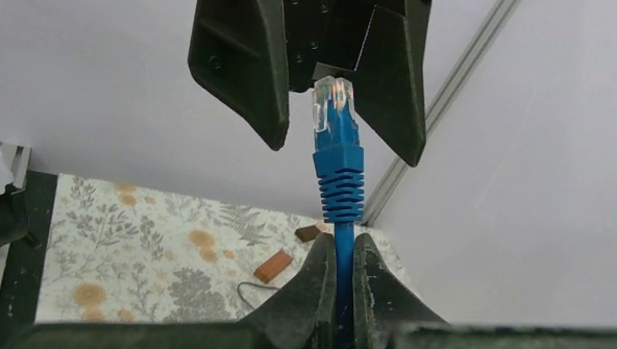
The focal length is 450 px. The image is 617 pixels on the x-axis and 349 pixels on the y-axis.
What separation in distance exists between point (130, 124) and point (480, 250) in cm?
69.2

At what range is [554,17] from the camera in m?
0.805

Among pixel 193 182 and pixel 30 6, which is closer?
pixel 30 6

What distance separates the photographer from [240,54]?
0.183m

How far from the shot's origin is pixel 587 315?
66.1cm

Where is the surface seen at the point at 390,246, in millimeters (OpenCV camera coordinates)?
(200, 174, 1074)

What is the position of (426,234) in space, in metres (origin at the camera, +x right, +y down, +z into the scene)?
(0.266, 0.135, 0.986)

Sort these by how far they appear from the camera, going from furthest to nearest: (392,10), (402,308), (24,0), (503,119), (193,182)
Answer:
(193,182), (503,119), (24,0), (392,10), (402,308)

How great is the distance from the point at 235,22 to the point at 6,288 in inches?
21.98

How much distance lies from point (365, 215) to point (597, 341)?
3.682 feet

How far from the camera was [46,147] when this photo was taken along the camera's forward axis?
2.642 ft

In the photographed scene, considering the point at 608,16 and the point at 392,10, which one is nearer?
the point at 392,10

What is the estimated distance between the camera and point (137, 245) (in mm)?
725

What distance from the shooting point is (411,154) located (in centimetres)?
18.2

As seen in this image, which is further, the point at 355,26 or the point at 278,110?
the point at 355,26

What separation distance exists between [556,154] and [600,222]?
0.470 feet

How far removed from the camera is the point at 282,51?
0.162 meters

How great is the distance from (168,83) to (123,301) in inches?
14.64

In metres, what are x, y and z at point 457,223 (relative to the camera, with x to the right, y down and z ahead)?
(0.312, 0.102, 0.917)

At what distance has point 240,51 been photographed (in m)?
0.182

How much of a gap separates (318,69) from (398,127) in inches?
2.49

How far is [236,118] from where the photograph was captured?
2.888 feet

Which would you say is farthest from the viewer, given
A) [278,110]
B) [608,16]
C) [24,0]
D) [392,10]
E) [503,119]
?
[503,119]
